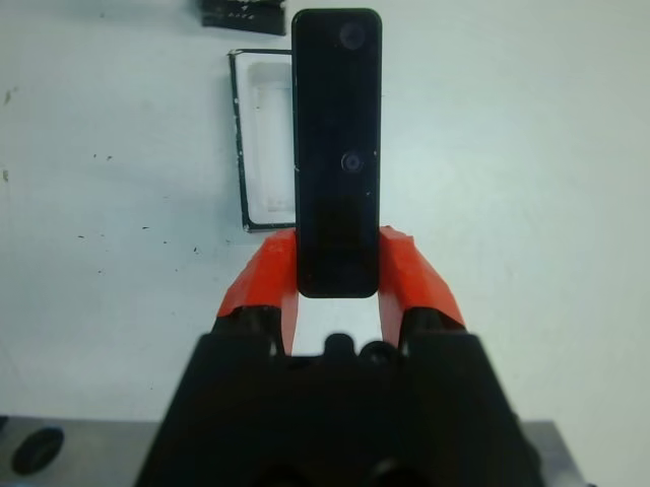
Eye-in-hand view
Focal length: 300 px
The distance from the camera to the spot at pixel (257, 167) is 18.0 cm.
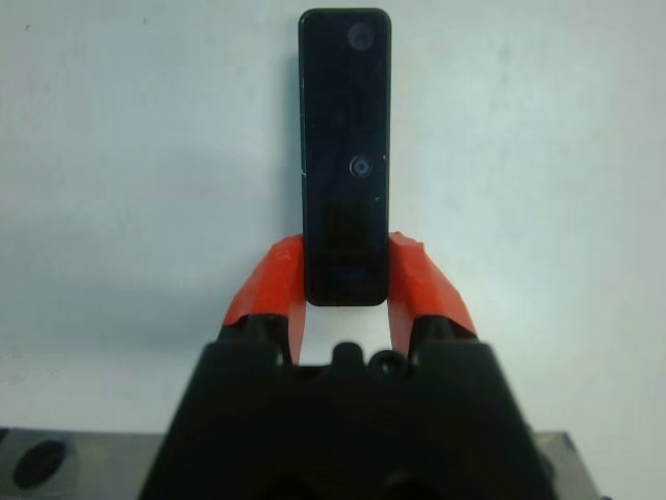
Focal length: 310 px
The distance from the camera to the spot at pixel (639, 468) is 15.6 cm.
